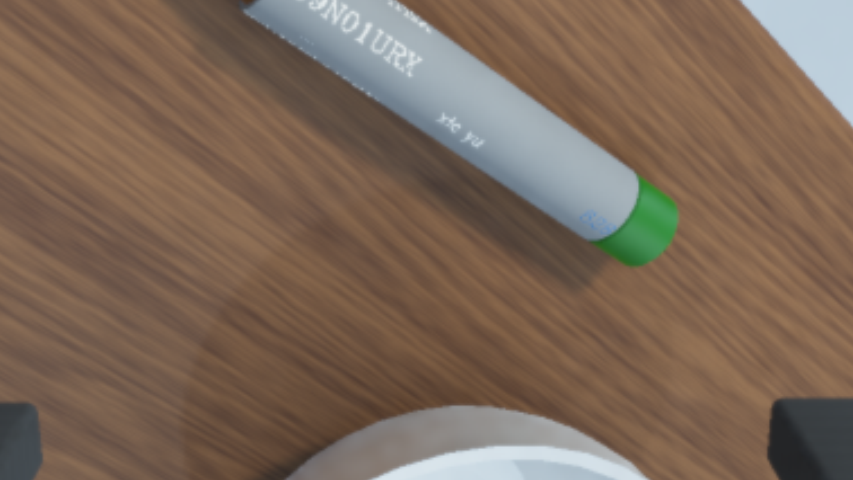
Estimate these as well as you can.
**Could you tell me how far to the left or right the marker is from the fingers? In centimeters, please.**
right 0.3

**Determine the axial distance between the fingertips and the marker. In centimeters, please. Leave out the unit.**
10.0

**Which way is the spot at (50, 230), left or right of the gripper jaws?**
left

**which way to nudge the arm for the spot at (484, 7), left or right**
right

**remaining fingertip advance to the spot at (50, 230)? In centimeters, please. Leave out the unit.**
10.4

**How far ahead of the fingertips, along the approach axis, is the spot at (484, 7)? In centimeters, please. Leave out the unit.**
12.0

